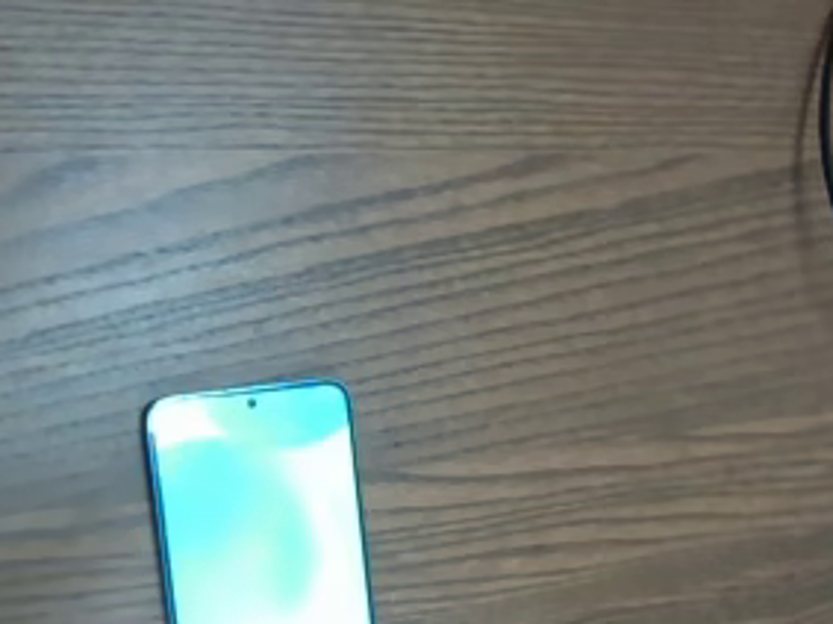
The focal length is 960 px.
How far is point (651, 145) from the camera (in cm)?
40.7
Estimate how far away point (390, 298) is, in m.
0.365
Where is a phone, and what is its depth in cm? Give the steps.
Position in the image: (263, 607)
Edges: (168, 619), (369, 594)
Apparent span = sqrt((369 - 168)^2 + (619 - 594)^2) = 203 px
Real span ≈ 7.4 cm
Depth = focal length * real span / apparent span = 960 * 7.4 / 203 = 35.0 cm
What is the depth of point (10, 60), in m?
0.314
